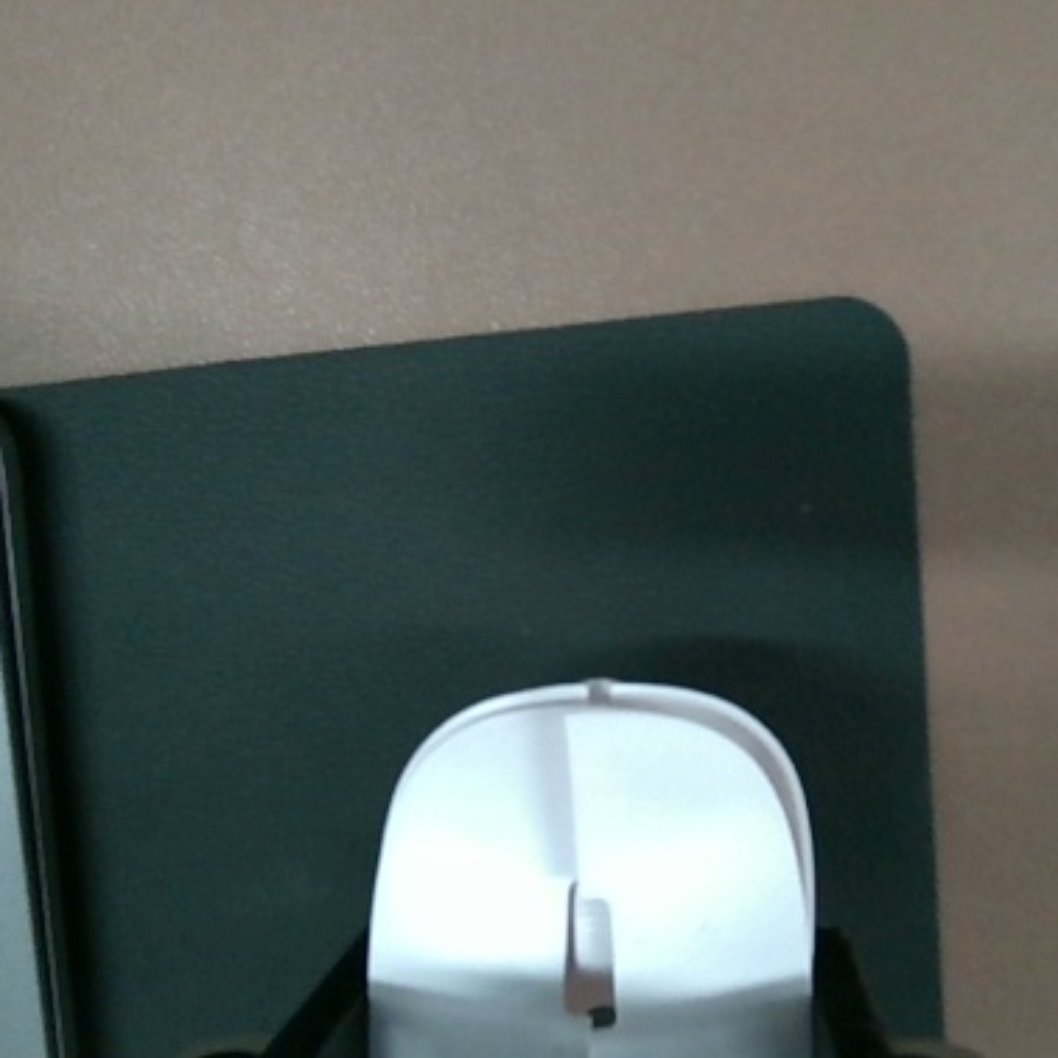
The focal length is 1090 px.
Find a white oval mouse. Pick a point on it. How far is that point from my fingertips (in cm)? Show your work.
Where the fingertips would meet: pixel (601, 1015), depth: about 16.4 cm
White oval mouse: pixel (594, 916), depth: about 13.1 cm
Forward = object depth - fingertip depth = 13.1 - 16.4 = -3.3 cm
Right of the fingertips: about 0.1 cm
Down from the fingertips: about -2.5 cm
Straight-line distance = sqrt(forward^2 + right^2 + down^2) = sqrt((-3.3)^2 + 0.1^2 + (-2.5)^2) = 4.1 cm
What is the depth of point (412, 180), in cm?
16.7
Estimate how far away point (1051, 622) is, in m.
0.18
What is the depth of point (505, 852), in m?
0.13
